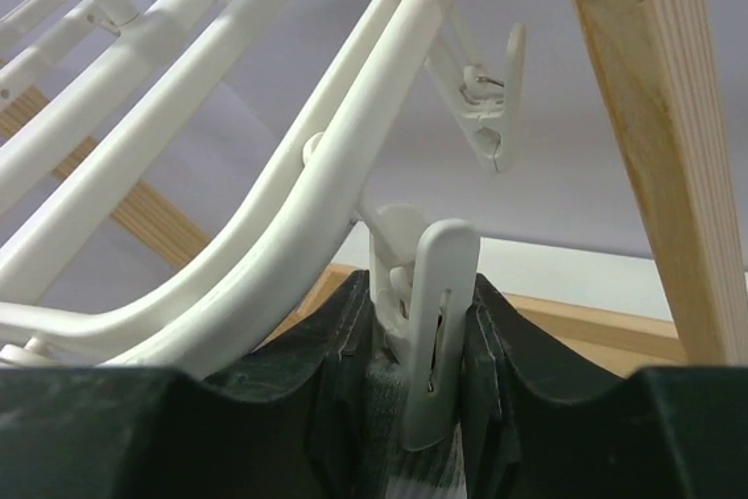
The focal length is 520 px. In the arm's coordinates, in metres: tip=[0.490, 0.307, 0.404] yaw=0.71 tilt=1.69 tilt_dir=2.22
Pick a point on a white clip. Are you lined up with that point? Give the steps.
White clip: at (439, 304)
Spot straight below the gripper: (409, 276)
Gap right in the picture ≈ 0.018 m
Gap up in the picture ≈ -0.028 m
Picture right, in the arm's axes = (cos(yaw), sin(yaw)) = (cos(0.71), sin(0.71)) = (0.758, 0.652)
Picture up, in the arm's axes = (-sin(yaw), cos(yaw)) = (-0.652, 0.758)
Move = gap right · picture right + gap up · picture up = 0.018 · (0.758, 0.652) + (-0.028) · (-0.652, 0.758) = (0.032, -0.009) m
New position = tip + move = (0.490, 0.307) + (0.032, -0.009) = (0.522, 0.298) m
Distance to move = √(0.032² + (-0.009)²) = 0.033 m
Lined up (within 0.02 m)? 0.033 ≥ 0.02, so no
